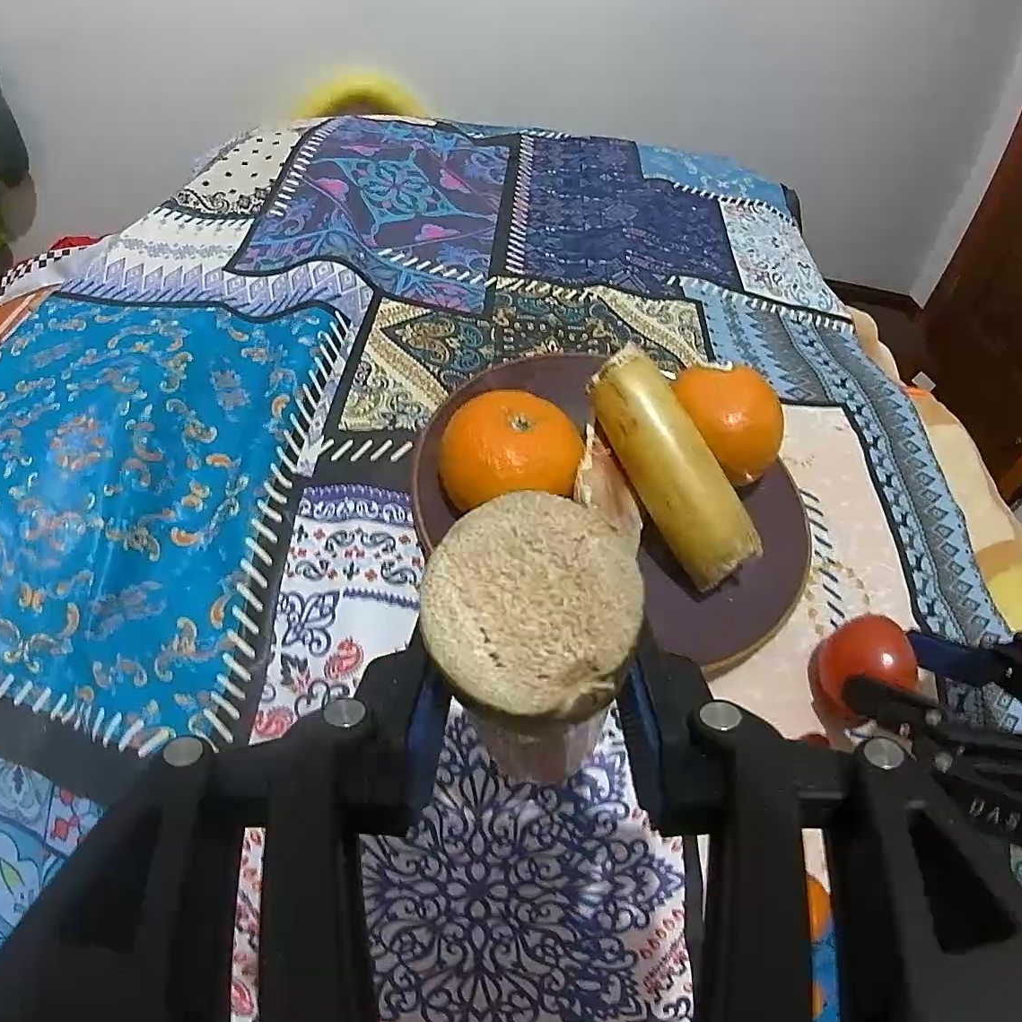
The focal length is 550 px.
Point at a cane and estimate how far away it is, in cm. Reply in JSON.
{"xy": [532, 604], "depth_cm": 9.4}
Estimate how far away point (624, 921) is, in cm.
14.3
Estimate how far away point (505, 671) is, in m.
0.087
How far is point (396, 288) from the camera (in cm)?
34.9
